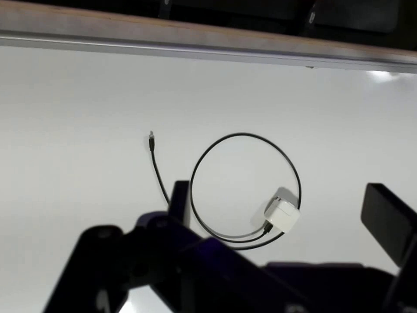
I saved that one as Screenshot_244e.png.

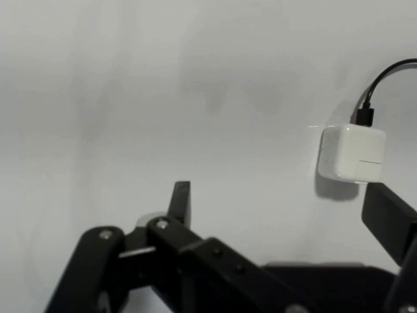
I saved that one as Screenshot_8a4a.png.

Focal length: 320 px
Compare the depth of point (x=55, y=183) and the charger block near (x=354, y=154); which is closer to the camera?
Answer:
point (x=55, y=183)
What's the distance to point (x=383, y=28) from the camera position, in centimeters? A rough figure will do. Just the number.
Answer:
28
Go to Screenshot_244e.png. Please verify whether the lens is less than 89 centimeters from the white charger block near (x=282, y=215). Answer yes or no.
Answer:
yes
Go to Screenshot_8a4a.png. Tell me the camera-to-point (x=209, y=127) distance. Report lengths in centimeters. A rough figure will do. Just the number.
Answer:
24
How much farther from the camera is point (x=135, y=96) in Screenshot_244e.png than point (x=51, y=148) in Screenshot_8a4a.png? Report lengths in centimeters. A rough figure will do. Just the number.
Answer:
28
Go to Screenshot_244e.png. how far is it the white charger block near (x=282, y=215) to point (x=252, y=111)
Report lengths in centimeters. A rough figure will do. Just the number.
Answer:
18
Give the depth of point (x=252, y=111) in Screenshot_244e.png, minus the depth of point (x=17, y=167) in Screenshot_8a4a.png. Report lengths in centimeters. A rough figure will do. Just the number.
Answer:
32
